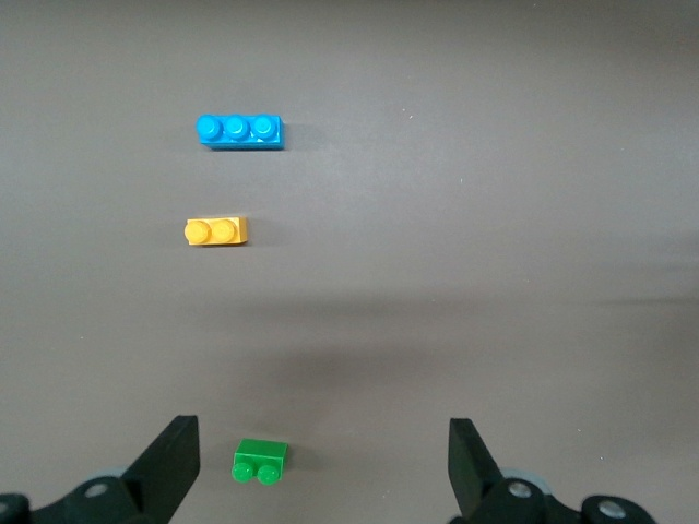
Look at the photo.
Vertically, in the tool's frame, how far is it from the tool tip's line to the blue brick at (x=222, y=131)?
up by 19.0 cm
The blue brick at (x=222, y=131): left or right of the hand?
left
What is the two-direction offset between the gripper axis and the yellow block at (x=229, y=229)?
left by 13.5 cm, up by 7.6 cm
How much does the wrist need to advance for the fingertips to be even with the green two-stud brick at (x=260, y=459)?
35.3 cm
